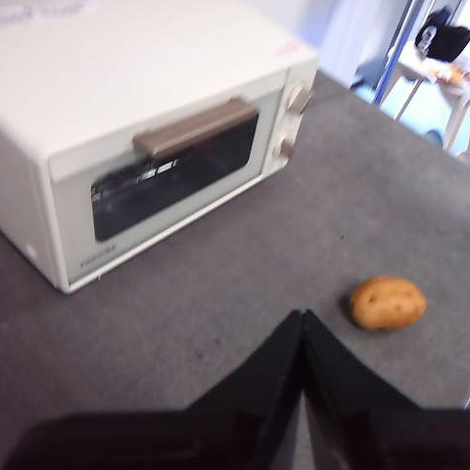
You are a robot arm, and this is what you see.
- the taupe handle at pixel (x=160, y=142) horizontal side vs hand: Left.
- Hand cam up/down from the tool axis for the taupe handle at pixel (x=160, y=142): Up.
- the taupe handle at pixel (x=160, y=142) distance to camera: 385 mm.
